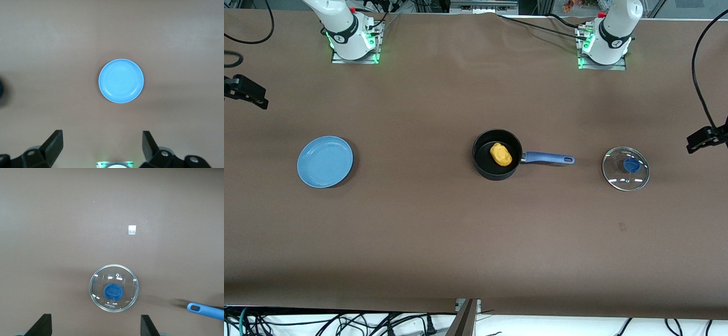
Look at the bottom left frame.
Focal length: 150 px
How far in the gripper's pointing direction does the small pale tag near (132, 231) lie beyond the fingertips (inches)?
Close to 14 inches.
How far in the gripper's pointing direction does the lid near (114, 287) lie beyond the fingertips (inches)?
Close to 13 inches.
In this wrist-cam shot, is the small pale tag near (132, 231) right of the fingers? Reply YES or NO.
YES.
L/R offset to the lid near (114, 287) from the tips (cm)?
Best guess: 4 centimetres right.
